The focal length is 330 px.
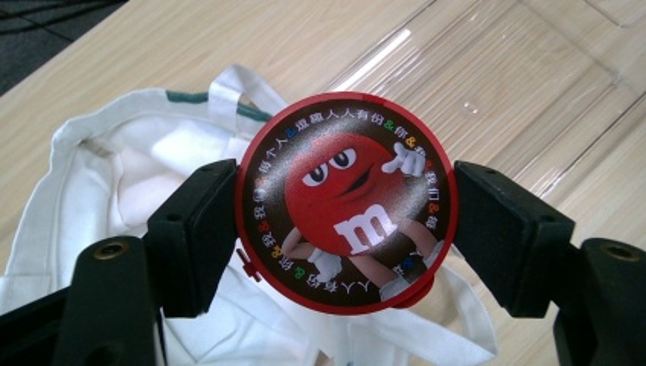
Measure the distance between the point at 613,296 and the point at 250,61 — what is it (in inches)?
13.48

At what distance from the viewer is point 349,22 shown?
0.343 meters

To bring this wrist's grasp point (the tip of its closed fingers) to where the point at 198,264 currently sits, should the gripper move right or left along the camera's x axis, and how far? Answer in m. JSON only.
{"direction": "left", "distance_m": 0.037}

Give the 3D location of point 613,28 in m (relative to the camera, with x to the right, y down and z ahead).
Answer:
(0.287, -0.153, 0.325)

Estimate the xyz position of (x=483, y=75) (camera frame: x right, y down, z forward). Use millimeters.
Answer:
(158, -106, 323)

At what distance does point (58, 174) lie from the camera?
241 millimetres

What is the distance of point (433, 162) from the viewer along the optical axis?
0.087m

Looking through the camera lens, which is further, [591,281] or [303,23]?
[303,23]

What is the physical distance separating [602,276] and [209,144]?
267 mm

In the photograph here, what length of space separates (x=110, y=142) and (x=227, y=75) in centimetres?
12.5

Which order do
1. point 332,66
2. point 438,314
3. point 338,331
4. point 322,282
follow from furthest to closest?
1. point 332,66
2. point 438,314
3. point 338,331
4. point 322,282

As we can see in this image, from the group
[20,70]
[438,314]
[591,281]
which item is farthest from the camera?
[20,70]

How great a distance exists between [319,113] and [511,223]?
0.053m

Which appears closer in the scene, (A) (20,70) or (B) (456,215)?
(B) (456,215)

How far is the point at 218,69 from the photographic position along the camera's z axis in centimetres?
34.0

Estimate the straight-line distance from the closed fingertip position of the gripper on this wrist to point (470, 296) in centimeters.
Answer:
20.1

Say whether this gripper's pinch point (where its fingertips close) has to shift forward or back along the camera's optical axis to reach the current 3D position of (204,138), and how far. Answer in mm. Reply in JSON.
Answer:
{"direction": "forward", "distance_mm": 166}

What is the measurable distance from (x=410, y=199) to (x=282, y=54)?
296 mm

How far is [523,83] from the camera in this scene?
0.319m

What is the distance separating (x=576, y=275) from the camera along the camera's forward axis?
66mm

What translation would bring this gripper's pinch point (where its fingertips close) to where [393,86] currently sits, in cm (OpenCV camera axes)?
(6.0, -9.8, 21.4)

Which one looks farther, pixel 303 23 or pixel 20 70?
pixel 20 70

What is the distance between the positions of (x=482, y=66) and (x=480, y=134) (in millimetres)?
72

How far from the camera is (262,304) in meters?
0.285

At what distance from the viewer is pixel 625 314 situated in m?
0.051

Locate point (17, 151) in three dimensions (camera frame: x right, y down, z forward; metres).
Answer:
(-0.312, -0.032, 0.335)

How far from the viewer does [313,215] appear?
3.25 inches
